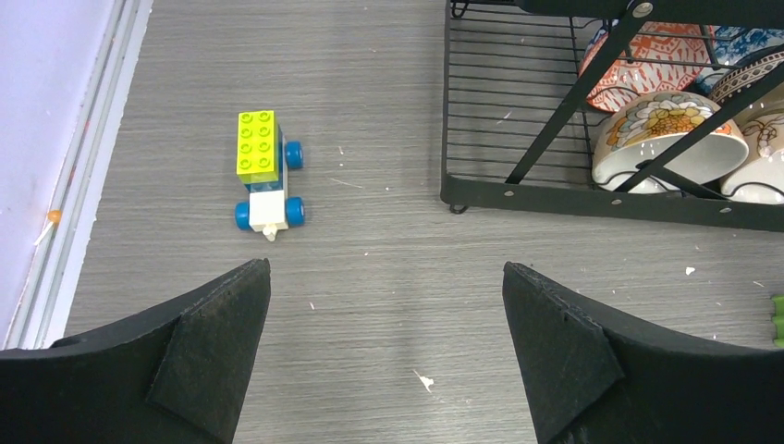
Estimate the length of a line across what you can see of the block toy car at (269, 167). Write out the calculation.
Actual span ≈ 11.9 cm
Edge pixels: (269, 110), (269, 240)
Span in the image = 240 − 110 = 130 px
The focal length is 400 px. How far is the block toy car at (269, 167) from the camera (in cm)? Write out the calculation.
Distance from the camera = focal length × actual span / span in the image = 400 × 11.9 / 130 = 36.6 cm
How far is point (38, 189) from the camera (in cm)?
42.9
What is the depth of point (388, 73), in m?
0.468
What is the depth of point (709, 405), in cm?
5.5
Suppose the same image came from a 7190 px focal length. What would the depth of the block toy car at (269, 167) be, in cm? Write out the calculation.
Distance from the camera = focal length × actual span / span in the image = 7190 × 11.9 / 130 = 658.2 cm
